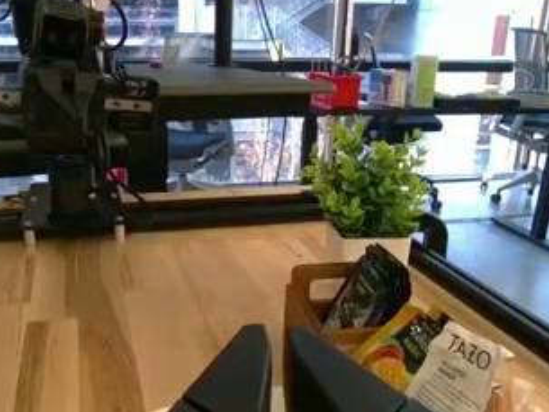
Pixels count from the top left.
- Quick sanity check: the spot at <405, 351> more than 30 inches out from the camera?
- No.
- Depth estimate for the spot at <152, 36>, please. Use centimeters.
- 297.6 centimeters.
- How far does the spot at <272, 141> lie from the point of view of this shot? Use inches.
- 118.9 inches.
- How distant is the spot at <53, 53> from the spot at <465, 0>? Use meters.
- 3.605 meters.
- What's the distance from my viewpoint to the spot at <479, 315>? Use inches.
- 21.8 inches.
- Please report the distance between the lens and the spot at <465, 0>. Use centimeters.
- 370.6 centimeters.
